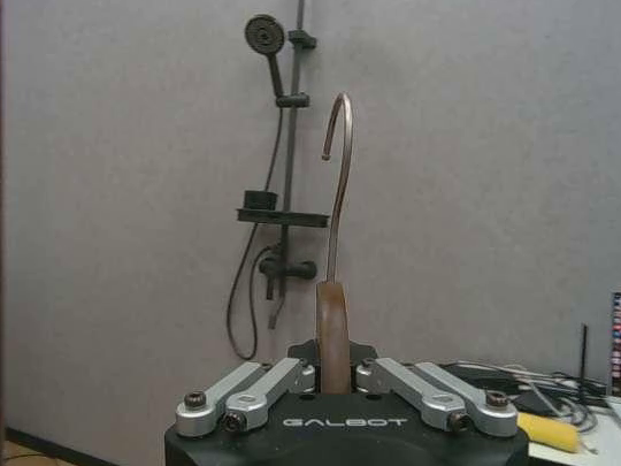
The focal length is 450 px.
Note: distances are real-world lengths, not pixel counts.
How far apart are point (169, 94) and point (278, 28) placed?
57.0 cm

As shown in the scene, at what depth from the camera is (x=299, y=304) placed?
144.9 cm

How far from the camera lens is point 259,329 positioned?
4.930ft

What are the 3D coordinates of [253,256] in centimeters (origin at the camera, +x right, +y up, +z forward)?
(-18.9, -7.7, 150.0)

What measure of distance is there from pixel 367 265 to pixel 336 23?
74.3cm

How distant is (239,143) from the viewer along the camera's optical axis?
1.521 m

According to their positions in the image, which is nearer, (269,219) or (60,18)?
(269,219)

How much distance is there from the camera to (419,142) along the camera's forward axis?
1308mm

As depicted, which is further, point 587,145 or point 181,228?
point 181,228

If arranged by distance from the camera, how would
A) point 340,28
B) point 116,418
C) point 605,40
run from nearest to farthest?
point 605,40
point 340,28
point 116,418

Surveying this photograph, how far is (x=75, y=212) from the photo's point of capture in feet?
5.905

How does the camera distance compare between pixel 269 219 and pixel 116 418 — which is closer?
pixel 269 219

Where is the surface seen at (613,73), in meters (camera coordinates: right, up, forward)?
(0.755, 0.398, 1.134)

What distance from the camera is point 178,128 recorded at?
1.612 meters

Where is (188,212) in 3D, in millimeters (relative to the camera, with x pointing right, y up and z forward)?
(-435, 73, 1602)

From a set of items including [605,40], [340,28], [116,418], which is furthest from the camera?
[116,418]

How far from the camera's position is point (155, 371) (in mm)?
1664

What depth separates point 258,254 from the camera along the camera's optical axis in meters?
1.469

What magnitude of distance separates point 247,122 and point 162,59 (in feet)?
1.417

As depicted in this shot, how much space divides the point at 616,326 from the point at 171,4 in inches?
65.64

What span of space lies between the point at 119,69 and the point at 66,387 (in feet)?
4.271

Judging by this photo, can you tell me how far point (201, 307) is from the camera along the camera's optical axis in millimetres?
1583

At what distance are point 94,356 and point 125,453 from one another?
0.404 metres
